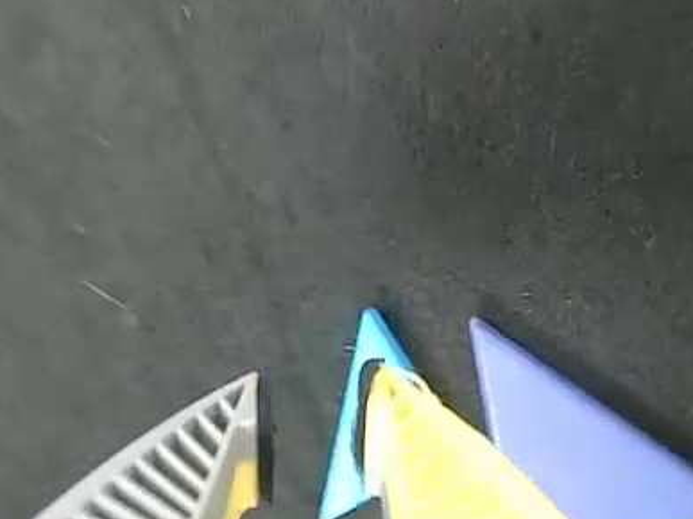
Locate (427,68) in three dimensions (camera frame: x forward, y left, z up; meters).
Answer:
(0.169, -0.017, 0.039)

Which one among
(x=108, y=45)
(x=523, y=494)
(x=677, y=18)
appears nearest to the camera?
(x=523, y=494)

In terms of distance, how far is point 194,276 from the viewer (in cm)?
18.5

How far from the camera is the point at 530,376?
0.166m

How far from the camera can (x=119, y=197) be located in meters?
0.186

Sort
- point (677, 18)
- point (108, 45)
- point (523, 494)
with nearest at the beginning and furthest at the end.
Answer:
point (523, 494), point (677, 18), point (108, 45)

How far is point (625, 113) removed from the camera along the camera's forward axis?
16.2 centimetres

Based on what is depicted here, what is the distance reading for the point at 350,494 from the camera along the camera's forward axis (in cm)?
18.1

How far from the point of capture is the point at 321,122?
17.5 centimetres

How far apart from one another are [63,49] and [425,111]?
8.4cm

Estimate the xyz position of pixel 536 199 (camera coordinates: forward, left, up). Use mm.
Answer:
(168, -39, 12)

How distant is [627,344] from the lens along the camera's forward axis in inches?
6.59

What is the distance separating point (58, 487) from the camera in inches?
7.85

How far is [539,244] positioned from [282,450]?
7.4 cm

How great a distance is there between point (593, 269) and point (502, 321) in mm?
21

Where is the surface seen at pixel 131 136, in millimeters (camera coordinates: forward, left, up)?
(184, 49, 28)

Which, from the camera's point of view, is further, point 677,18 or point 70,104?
point 70,104

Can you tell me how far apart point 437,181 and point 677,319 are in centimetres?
5.6

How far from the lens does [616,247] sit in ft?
0.544

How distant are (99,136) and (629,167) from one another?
11.6cm

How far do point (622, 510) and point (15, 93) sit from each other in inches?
6.37

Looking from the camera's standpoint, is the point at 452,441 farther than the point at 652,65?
No

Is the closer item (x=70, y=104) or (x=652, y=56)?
(x=652, y=56)
